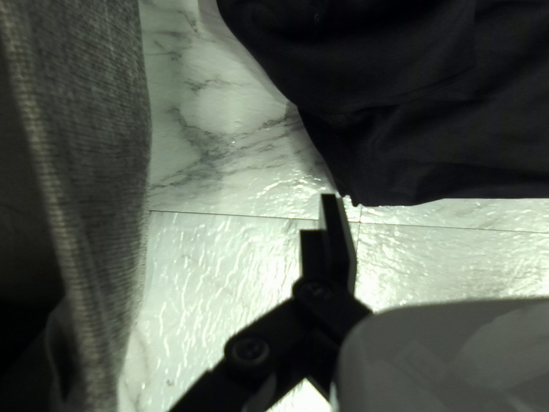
Query: Is the basket wall at pixel [89, 152] further back in the scene than the black shirt at pixel [444, 114]? Yes or no?
Result: No
Query: Of the spot at pixel [81, 136] and the spot at pixel [489, 36], which sits deeper in the scene?
Result: The spot at pixel [489, 36].
Query: Say which is nearer to the lens: the spot at pixel [134, 337] or the spot at pixel [520, 186].
Result: The spot at pixel [134, 337] is the nearer one.
Query: what is distance of the spot at pixel [451, 306] to the camera
Use m.
Result: The camera is 0.075 metres from the spot at pixel [451, 306].
Query: Guess how far the spot at pixel [525, 103] is from the lens. Use m.
Result: 0.266 metres or so.
Query: i need the depth for the spot at pixel [297, 203]
Use m.
Result: The camera is 0.248 metres from the spot at pixel [297, 203].
